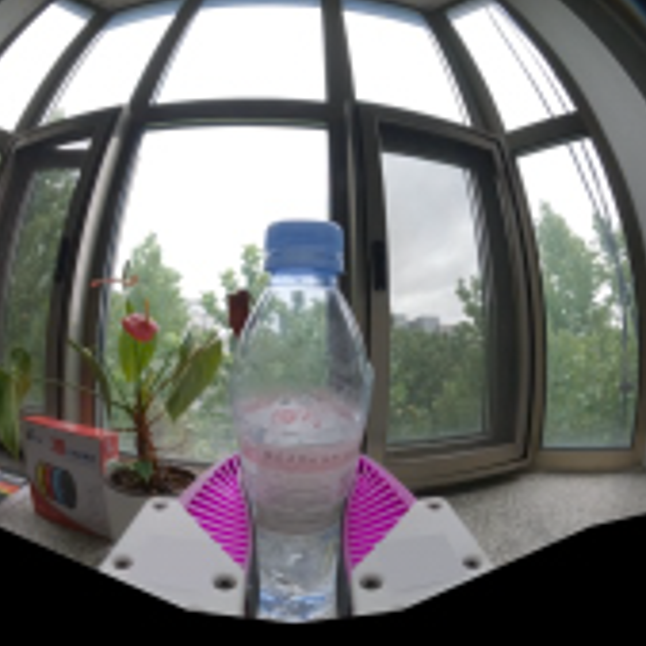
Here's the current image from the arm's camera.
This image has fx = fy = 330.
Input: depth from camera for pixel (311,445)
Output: 92 millimeters
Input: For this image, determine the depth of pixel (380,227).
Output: 796 millimeters
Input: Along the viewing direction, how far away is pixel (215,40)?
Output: 977 millimeters
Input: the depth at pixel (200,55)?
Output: 955 millimeters
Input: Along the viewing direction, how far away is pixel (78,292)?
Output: 703 millimeters
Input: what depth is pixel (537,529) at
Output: 464 millimeters
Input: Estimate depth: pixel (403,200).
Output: 930 millimeters
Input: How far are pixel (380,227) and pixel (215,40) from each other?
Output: 1151 millimeters
